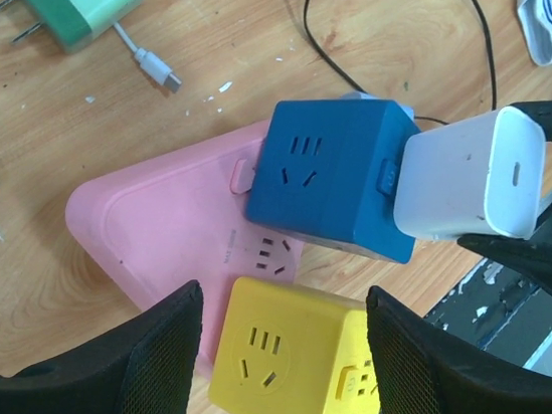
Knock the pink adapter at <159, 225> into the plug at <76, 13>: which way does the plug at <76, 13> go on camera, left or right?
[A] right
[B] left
[B]
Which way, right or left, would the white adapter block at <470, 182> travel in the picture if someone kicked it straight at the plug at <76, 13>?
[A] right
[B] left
[B]
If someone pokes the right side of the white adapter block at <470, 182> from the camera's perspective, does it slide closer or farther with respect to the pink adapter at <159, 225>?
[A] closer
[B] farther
[A]
